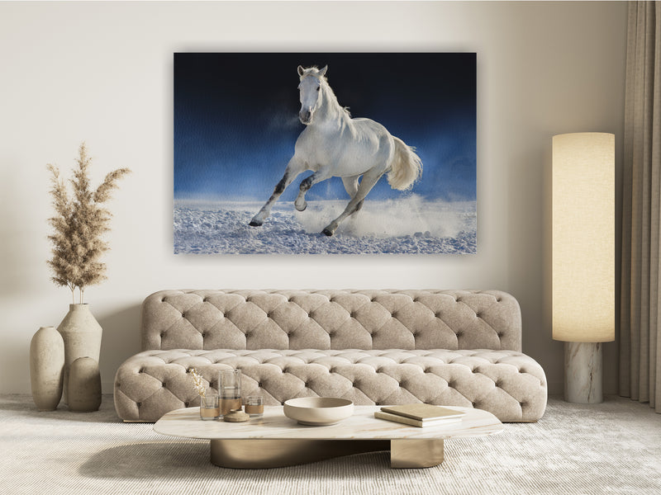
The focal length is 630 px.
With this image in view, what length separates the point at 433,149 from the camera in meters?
4.30

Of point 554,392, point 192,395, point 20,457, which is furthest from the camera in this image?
point 554,392

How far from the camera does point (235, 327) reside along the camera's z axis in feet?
12.8

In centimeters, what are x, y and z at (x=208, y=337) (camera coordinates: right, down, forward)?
(-75, 56, 388)

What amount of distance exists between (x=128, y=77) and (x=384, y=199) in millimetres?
1924

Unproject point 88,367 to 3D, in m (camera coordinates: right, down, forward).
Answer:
(-1.42, 0.71, 3.73)

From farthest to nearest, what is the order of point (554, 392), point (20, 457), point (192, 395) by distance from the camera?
point (554, 392) → point (192, 395) → point (20, 457)

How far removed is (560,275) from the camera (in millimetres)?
3898

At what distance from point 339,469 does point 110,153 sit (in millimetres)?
2739

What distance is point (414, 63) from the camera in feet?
14.1

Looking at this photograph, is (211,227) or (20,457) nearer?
(20,457)

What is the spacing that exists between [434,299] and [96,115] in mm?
2574

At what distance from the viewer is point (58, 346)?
379 centimetres

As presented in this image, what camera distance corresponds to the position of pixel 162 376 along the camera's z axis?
335 cm

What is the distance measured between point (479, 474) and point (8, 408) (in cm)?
282

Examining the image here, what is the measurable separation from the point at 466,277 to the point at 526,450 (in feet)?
5.19

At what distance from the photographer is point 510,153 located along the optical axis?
4.30 meters

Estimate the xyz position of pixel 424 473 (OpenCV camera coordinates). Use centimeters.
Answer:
(38, 92, 256)

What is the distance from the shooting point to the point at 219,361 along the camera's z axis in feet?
11.3

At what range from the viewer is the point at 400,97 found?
4320 mm

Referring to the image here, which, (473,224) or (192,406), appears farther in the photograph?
(473,224)

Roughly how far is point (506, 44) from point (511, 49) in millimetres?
56

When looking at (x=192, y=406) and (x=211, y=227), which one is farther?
(x=211, y=227)
